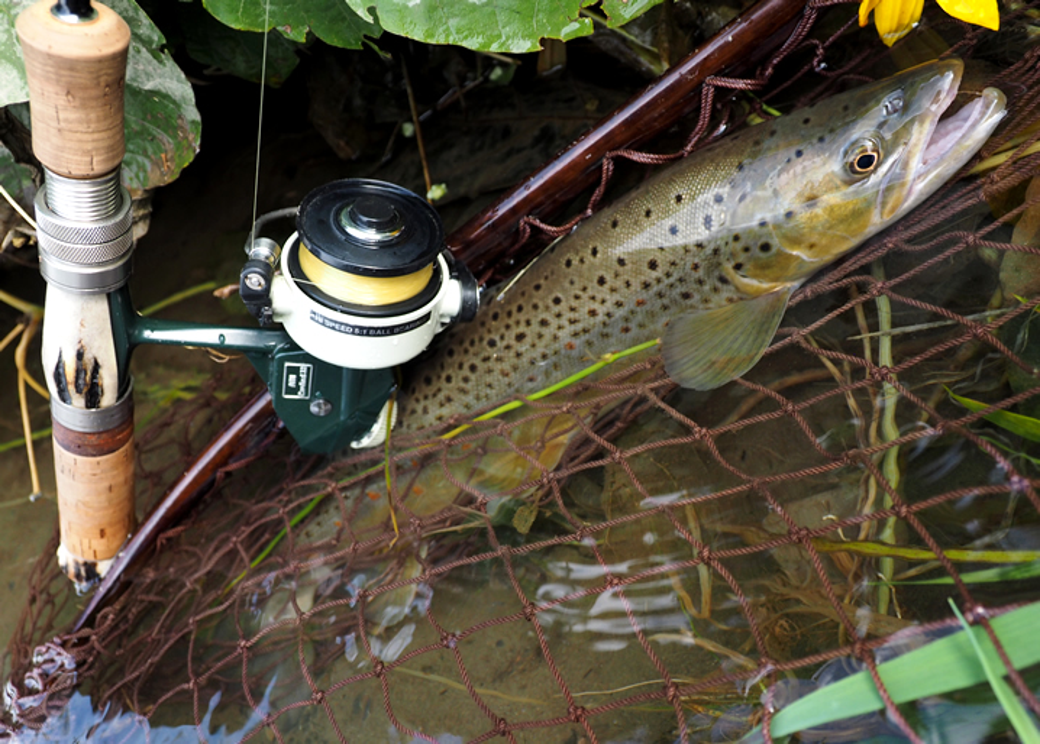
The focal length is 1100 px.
Prompt: I'm trying to tell which is farther from the camera, the brown trout at 713,246 or the black spool cap at 370,227.
Response: brown trout

Prompt: The brown trout at 713,246 from the black spool cap at 370,227, distance (cm)? Leave out the unit.
Response: 12.7

Prompt: If I'm looking through this camera, how far away is the spinning reel at 352,307 (cm)? Leave out the unit.
Response: 33.1

Prompt: Report the depth value at the rod grip at 93,497. Give it in cm. Leave out the unit.
Response: 37.8

Prompt: I want to know how far the point at 287,171 is from the camera. Give it in cm. Leave out the unit.
Response: 55.6

